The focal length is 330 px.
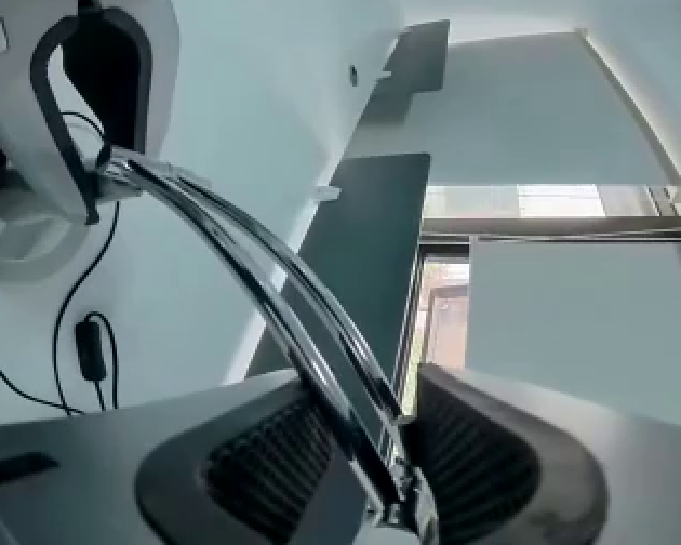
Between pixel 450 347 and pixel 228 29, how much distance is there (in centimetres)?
106.6

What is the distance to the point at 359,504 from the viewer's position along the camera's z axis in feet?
1.239

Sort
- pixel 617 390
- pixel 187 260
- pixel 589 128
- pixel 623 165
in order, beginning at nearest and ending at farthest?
pixel 187 260 → pixel 617 390 → pixel 623 165 → pixel 589 128

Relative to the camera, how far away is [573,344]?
24.41 inches

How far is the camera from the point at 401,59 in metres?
1.116

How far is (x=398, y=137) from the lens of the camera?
108.8 cm

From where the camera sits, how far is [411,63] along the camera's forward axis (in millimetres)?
1055

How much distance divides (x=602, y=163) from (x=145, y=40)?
3.575 feet

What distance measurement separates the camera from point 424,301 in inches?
46.99

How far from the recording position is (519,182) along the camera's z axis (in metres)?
0.815

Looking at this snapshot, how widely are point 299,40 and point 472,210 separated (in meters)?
0.666

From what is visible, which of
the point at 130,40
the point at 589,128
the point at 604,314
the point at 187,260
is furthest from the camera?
the point at 589,128

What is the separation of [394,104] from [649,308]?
3.763ft

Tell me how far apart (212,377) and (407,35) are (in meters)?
1.548

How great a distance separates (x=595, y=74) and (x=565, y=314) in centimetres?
112.5

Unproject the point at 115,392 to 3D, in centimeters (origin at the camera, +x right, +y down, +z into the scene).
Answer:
(-26.7, 14.9, 35.8)

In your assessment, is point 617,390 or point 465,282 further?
point 465,282

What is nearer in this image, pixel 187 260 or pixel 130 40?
pixel 130 40

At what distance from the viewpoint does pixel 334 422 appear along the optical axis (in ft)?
0.330

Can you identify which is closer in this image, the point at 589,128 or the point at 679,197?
the point at 679,197

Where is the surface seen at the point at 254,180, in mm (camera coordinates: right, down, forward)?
(-157, -160, 565)

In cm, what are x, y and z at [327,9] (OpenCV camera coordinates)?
(-5.5, -69.9, 71.0)

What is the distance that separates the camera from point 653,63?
775 millimetres
